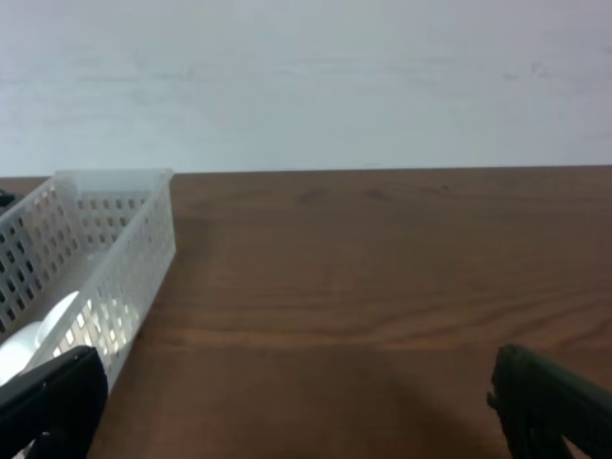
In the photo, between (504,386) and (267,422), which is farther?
(267,422)

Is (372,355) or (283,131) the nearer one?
(372,355)

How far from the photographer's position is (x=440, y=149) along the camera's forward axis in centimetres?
61.1

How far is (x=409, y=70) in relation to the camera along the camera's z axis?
0.553 metres

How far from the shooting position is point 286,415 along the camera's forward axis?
10.74 inches

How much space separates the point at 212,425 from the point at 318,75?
1.457 feet

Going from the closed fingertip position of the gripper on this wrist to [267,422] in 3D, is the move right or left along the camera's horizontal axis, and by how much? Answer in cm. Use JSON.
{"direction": "left", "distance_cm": 2.2}

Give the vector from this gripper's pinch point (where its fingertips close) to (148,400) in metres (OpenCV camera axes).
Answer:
(-0.106, 0.085, 0.188)

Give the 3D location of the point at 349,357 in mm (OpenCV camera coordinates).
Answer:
(33, 97, 315)

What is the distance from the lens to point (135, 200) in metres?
0.395

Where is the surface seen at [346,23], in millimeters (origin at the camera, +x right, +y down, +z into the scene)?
(50, -259, 520)

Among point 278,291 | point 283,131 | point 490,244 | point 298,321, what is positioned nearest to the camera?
point 298,321

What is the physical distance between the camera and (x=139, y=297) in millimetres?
338

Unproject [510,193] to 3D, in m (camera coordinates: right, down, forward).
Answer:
(0.266, -0.047, 0.547)

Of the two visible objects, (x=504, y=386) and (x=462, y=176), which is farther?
(x=462, y=176)

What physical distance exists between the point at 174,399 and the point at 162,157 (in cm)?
40.8

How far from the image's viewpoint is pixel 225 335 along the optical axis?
0.334 meters

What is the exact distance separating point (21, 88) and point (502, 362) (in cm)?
66.9

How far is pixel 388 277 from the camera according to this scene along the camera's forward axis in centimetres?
39.7

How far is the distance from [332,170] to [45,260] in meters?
0.392

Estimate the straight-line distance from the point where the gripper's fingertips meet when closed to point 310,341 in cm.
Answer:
24.1

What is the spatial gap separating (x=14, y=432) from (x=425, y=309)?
0.330m

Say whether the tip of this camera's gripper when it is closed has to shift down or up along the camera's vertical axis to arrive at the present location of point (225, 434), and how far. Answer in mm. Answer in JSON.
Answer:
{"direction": "down", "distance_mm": 96}

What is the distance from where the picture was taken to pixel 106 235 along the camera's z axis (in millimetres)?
420

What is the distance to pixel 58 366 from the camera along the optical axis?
0.078m

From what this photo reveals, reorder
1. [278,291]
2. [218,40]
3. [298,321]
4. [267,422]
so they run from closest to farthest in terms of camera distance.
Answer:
[267,422] < [298,321] < [278,291] < [218,40]

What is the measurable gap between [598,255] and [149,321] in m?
0.436
